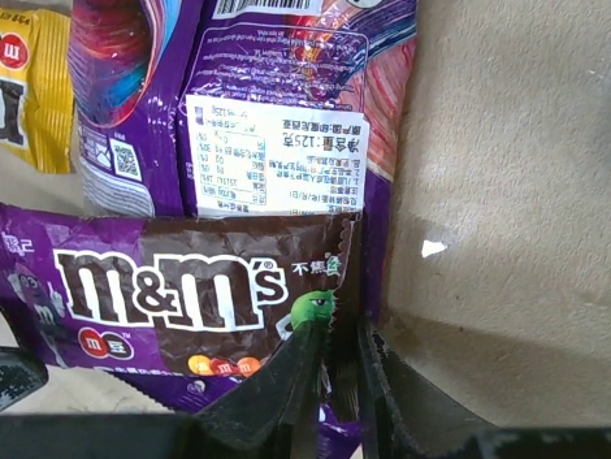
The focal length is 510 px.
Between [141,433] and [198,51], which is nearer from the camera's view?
[141,433]

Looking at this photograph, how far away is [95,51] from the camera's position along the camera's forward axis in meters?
0.160

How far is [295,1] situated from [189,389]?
126 mm

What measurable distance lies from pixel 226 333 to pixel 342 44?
0.085 meters

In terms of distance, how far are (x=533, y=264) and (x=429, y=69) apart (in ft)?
0.191

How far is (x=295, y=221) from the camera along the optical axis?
0.136m

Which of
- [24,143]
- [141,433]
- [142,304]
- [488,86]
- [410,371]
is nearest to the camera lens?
[141,433]

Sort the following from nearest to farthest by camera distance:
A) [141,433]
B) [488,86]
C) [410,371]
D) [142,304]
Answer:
[141,433]
[410,371]
[488,86]
[142,304]

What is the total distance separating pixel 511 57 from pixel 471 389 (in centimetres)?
9.2

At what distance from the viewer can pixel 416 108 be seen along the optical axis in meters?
0.140

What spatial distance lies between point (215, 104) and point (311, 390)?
7.9 centimetres

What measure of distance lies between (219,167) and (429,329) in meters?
0.077

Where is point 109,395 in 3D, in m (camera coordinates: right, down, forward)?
(-0.097, 0.083, 0.255)

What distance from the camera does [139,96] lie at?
15.2 centimetres

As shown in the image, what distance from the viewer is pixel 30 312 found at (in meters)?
0.157

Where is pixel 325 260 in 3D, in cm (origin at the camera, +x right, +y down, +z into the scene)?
(0.5, 0.8, 13.6)

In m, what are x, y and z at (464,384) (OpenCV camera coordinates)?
(0.047, 0.046, 0.146)

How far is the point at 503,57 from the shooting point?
12.5 cm

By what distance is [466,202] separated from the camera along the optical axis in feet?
0.449

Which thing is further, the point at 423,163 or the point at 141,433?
the point at 423,163

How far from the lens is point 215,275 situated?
143 mm

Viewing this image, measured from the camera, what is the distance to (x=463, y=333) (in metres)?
0.144

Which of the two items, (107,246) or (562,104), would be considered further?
(107,246)
